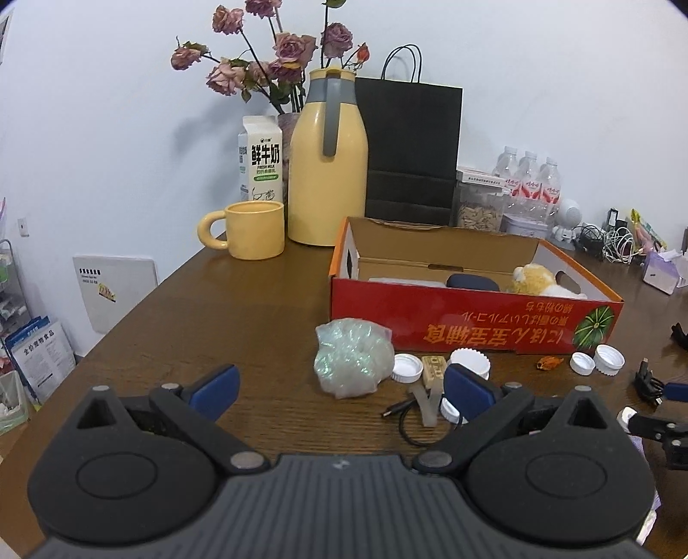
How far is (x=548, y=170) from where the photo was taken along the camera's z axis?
659 mm

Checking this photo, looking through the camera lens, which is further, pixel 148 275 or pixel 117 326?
pixel 148 275

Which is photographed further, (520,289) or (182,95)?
(182,95)

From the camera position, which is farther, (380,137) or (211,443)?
(380,137)

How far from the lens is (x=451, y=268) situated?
0.490 metres

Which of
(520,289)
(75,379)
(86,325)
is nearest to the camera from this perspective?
(75,379)

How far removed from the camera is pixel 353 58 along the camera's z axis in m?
0.454

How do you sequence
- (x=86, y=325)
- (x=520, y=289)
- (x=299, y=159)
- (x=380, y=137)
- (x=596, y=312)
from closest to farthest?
(x=596, y=312) → (x=520, y=289) → (x=299, y=159) → (x=380, y=137) → (x=86, y=325)

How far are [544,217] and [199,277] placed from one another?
2.563 ft

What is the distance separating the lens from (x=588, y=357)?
0.876ft

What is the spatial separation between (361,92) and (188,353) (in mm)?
583

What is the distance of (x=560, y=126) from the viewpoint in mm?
626

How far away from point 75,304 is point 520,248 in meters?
1.490

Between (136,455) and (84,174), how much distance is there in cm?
115.3

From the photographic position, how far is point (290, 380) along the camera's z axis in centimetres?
25.5

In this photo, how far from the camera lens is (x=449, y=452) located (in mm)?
62

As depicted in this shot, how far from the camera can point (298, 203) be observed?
1.745ft

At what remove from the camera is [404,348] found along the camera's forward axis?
0.959 ft

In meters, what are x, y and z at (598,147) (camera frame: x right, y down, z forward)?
(0.729, -0.399, 0.627)

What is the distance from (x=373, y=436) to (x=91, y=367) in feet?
0.871

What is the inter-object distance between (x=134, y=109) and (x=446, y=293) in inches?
37.61

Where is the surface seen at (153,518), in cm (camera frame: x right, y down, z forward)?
(-3.2, 3.9, 3.7)

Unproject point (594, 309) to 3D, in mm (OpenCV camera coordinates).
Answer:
(263, 23, 258)
